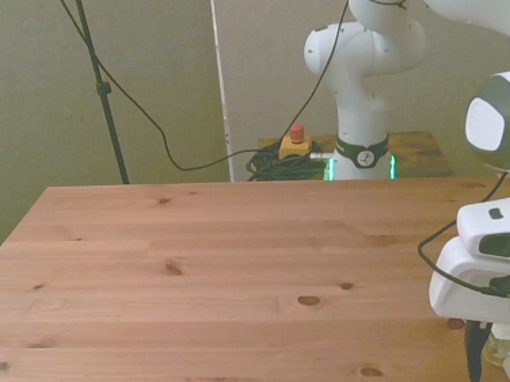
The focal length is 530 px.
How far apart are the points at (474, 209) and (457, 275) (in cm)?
6.6
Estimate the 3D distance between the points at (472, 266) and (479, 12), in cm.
31.2
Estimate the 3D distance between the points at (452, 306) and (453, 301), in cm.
0.6
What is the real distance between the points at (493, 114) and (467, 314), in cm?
19.6
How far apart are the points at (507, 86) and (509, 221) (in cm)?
12.5
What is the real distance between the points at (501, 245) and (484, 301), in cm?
6.9
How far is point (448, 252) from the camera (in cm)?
50.2
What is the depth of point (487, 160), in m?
0.509
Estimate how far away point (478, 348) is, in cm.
54.1
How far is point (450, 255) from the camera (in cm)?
49.4
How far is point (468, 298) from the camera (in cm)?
51.0
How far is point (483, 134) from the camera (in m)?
0.500
